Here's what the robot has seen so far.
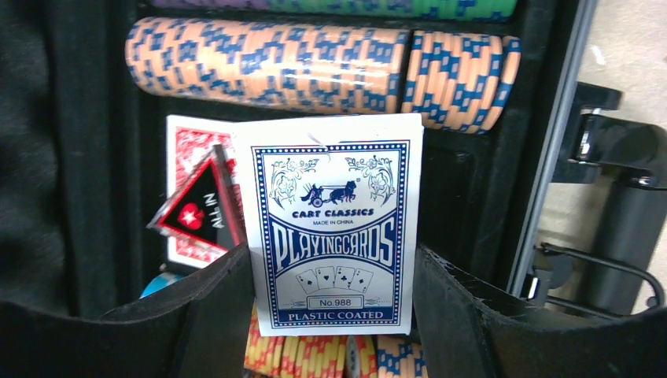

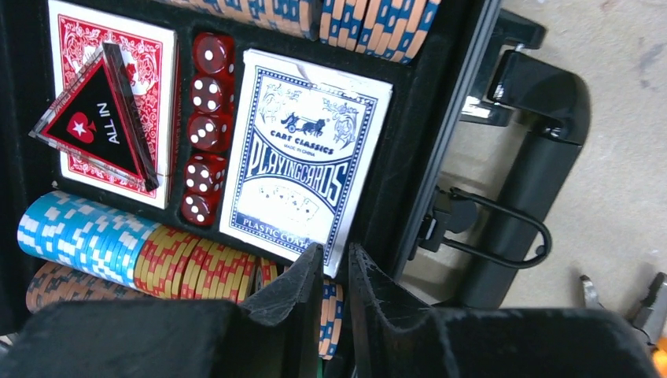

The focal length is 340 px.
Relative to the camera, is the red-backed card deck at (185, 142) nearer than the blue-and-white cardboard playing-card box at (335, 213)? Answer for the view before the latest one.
No
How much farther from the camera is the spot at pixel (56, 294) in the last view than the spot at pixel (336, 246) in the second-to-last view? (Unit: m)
0.065 meters
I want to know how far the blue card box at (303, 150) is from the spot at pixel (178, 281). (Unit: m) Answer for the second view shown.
Approx. 0.093 meters
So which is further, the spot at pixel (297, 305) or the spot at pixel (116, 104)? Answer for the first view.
The spot at pixel (116, 104)
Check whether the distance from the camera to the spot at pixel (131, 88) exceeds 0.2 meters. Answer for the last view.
No
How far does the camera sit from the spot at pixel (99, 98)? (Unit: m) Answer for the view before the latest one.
Approx. 0.172 meters
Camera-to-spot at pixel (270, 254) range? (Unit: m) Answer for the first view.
Approx. 0.129 meters
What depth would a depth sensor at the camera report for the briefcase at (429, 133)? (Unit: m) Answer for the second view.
Approx. 0.125 meters
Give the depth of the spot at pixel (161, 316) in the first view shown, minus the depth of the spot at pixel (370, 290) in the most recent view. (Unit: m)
-0.023 meters
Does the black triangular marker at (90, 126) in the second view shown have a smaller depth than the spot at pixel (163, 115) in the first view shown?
Yes
